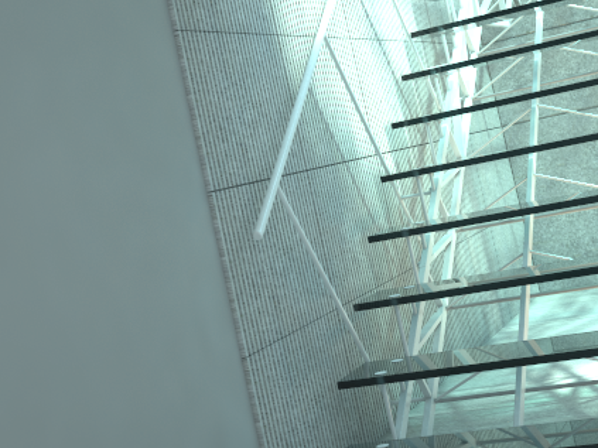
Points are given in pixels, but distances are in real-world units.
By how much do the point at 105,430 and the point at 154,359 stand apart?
0.26 metres

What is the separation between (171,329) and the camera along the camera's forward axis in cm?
278

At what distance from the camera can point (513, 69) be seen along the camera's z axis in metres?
6.01

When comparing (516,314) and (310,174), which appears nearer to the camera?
(310,174)

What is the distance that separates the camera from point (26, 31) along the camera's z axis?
7.98ft

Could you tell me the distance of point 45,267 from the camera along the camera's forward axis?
2.37 meters

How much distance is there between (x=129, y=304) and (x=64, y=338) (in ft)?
0.86

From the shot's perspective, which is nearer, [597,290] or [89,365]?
[89,365]

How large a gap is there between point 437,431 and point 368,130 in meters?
0.92

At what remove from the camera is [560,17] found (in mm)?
5901

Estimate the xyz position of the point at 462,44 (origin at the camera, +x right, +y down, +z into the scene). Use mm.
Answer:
(627, -687, 4798)

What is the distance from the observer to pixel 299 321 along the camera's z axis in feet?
11.2

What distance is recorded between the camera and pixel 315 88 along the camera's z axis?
12.6 feet

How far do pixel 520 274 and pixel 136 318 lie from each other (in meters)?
1.19

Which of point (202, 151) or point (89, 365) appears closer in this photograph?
point (89, 365)

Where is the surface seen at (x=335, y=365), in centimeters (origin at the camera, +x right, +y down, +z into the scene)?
(10, 39, 358)

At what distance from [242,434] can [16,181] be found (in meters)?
0.97

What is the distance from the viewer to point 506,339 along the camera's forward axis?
5.03 metres

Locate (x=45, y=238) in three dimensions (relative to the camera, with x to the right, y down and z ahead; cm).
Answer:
(-48, 3, 239)

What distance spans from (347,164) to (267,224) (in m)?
0.71

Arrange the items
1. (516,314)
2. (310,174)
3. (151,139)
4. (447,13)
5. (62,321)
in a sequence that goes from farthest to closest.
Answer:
(516,314) → (447,13) → (310,174) → (151,139) → (62,321)

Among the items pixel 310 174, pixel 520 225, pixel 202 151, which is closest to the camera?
pixel 202 151

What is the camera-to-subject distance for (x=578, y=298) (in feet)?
18.7
